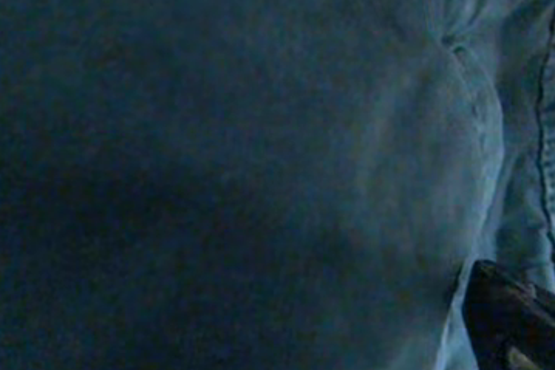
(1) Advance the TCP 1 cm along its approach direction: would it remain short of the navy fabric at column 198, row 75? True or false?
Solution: true
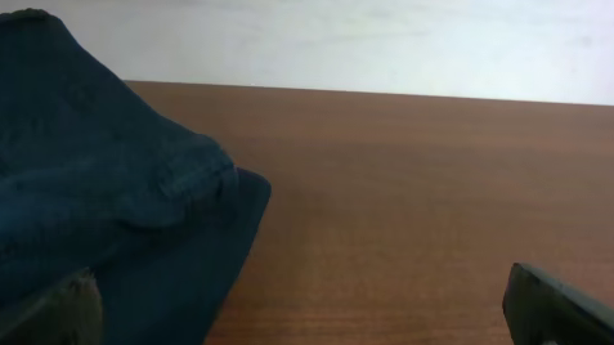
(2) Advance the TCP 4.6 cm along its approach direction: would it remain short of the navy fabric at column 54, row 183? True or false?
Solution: true
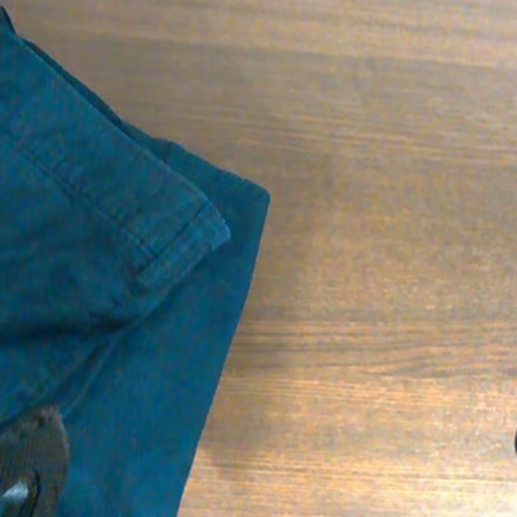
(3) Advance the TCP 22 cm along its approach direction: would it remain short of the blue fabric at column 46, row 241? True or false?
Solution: false
